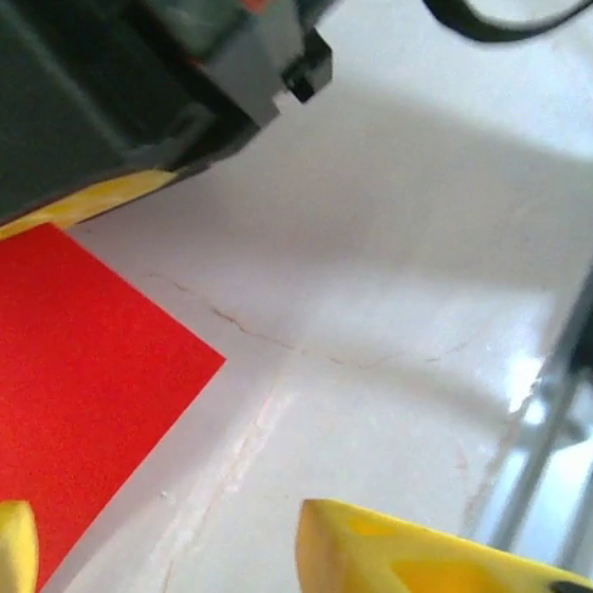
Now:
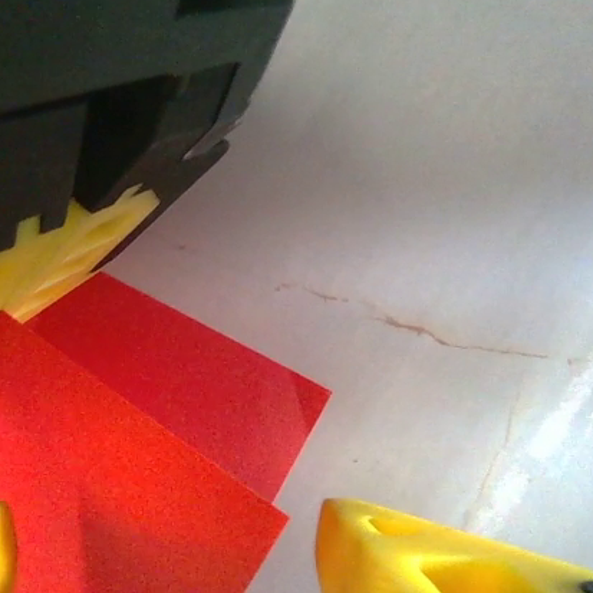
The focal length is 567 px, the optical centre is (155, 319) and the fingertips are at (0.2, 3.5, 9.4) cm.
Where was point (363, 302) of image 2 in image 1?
[202, 295]
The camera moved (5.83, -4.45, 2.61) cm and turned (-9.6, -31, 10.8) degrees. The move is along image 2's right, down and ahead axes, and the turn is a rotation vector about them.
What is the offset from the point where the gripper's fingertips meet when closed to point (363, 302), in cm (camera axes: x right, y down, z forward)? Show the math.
In image 1: (202, 295)
Lens distortion: small
Without the rotation = (202, 295) rotated by (9.6, 31, -10.8) degrees = (550, 134)
Shift in x = 550 - 363 = 187 px
Pixels from centre = 550 - 155 = 395 px
Depth = (focal length · move right - pixels from centre · move ahead) / shift = (567 · 5.83 - 395 · 2.61) / 187 = (3305.61 - 1030.95) / 187 = 2274.66 / 187 = 12.2 cm
Right of the camera = (x - centre x) · depth / focal length = (363 - 155) · 12.2 / 567 = 4.5 cm
Down from the camera = (y - centre y) · depth / focal length = (302 - 319) · 12.2 / 567 = -0.4 cm
Offset = (right, down, depth) - fingertips = (4.5, -0.4, 12.2) - (0.2, 3.5, 9.4) = (4.3, -3.9, 2.8) cm
If I closed now, would that point be between the fingertips? no
